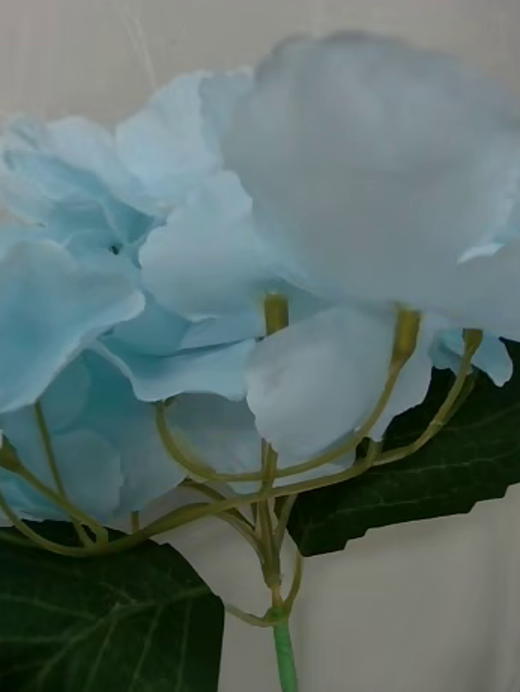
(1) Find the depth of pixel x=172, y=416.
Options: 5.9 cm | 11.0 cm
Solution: 11.0 cm
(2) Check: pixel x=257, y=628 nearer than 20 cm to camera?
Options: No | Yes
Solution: Yes
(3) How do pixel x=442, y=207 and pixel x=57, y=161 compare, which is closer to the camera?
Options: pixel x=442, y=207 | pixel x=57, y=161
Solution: pixel x=442, y=207
